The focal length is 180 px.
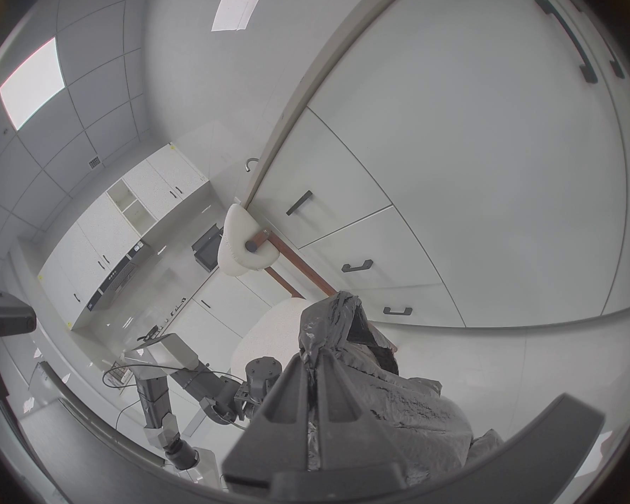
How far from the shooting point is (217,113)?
99.5cm

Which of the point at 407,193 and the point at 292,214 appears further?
the point at 292,214

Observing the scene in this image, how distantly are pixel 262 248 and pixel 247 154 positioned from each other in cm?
110.5

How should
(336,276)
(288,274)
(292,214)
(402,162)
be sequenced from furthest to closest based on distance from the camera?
(288,274) → (336,276) → (292,214) → (402,162)

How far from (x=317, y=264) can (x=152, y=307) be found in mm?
2021

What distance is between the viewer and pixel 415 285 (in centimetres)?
41.5

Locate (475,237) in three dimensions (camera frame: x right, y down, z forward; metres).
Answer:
(0.264, -0.025, 0.243)

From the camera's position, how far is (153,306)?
1493mm

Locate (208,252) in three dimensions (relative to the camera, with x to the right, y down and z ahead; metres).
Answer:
(-1.059, -0.002, 1.655)

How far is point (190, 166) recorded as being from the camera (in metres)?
1.650

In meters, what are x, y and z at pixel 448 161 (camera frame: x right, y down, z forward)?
(0.177, -0.120, 0.195)

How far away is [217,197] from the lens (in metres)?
1.961

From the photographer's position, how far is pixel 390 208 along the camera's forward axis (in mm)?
306

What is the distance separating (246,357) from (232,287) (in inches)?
42.28

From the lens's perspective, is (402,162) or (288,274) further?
(288,274)

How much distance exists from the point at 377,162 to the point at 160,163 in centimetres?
228.3

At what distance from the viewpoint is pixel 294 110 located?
0.241 meters

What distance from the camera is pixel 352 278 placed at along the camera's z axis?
1.825 feet

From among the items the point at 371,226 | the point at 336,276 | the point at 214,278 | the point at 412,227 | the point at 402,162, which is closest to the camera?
the point at 402,162

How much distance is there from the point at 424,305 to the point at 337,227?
323mm

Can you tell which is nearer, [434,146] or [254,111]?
[434,146]

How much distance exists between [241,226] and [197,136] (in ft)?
5.169

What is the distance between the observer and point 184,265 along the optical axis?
1776 millimetres
